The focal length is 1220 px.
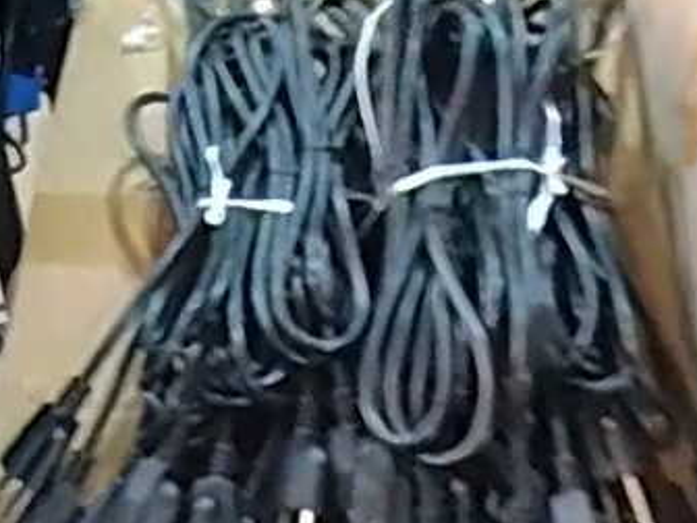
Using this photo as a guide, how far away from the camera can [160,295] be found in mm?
568

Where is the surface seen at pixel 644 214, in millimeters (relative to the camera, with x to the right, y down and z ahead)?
(157, -25, 650)

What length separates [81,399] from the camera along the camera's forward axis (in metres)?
0.563

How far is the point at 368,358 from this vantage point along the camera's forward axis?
51.7 centimetres

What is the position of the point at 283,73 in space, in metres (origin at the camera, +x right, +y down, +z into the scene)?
(-0.034, -0.098, 0.632)

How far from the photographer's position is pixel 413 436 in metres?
0.487

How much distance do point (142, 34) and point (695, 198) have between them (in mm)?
355

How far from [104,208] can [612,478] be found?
316 mm

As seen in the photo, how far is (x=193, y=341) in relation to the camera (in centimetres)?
54.3

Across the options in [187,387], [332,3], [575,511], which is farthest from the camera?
[332,3]

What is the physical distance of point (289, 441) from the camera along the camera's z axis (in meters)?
0.535

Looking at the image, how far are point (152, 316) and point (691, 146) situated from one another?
26.5cm

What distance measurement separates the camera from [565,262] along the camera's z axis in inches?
20.86

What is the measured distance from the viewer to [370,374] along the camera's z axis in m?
0.515

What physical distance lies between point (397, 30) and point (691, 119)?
0.150m

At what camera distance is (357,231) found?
23.38 inches

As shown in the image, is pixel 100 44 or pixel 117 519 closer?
pixel 117 519

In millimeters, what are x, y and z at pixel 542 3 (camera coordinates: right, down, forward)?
(99, -132, 618)

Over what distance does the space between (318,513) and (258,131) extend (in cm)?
19.8

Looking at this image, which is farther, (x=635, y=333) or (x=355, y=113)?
(x=355, y=113)

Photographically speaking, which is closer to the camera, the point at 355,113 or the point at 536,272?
the point at 536,272

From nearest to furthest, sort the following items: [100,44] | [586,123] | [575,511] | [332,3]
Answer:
1. [575,511]
2. [586,123]
3. [332,3]
4. [100,44]

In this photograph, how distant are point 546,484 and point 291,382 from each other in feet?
0.393
